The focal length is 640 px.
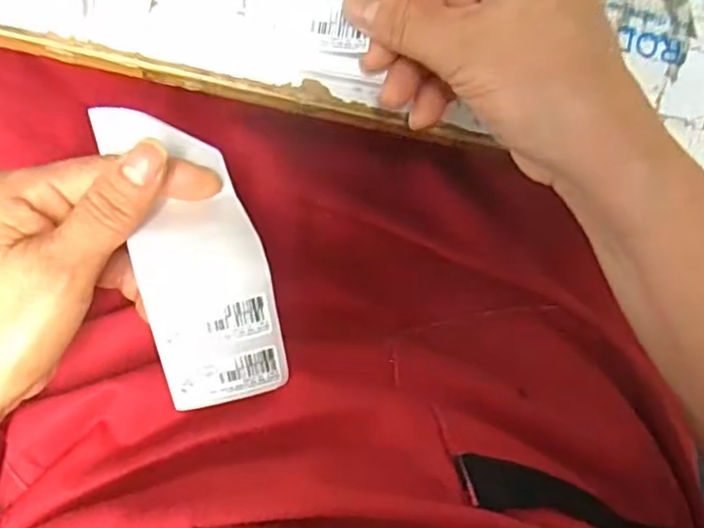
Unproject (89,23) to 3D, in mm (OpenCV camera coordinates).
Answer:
(-118, -108, 278)

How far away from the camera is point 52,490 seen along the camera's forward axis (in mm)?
274

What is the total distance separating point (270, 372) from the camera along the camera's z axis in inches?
10.86

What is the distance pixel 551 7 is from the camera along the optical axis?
233mm

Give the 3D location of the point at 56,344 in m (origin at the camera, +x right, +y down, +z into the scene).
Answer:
(-0.107, 0.029, 0.224)

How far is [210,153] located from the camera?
0.928 feet

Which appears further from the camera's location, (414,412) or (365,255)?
(365,255)

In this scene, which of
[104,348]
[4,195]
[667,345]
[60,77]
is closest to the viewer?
[4,195]

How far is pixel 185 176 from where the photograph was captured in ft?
0.850

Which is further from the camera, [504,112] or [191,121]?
[191,121]

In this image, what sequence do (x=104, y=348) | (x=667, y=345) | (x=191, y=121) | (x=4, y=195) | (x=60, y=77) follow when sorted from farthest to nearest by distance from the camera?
(x=191, y=121)
(x=60, y=77)
(x=104, y=348)
(x=667, y=345)
(x=4, y=195)

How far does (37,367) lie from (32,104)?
18.4 cm

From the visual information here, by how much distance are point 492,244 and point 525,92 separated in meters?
0.160

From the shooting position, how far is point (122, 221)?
23.1cm

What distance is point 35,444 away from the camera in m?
0.288

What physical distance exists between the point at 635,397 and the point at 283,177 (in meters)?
0.240

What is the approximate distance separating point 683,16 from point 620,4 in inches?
1.41

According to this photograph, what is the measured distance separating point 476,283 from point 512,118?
15.6cm

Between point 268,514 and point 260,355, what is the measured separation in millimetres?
65

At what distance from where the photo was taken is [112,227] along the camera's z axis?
22.9cm

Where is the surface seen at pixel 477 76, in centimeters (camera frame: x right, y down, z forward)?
(4.6, -6.9, 24.0)

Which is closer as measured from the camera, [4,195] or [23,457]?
[4,195]

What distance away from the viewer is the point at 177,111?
40.8 cm
